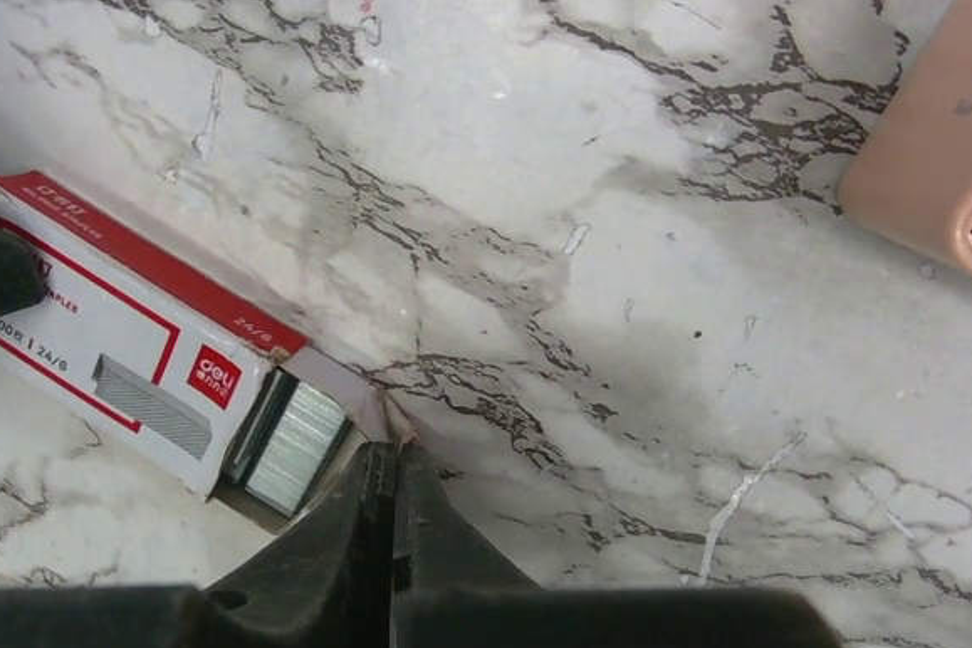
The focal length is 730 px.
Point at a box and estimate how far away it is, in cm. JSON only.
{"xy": [145, 344], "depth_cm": 14.3}
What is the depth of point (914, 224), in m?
0.09
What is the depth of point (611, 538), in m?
0.15
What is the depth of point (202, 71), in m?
0.14
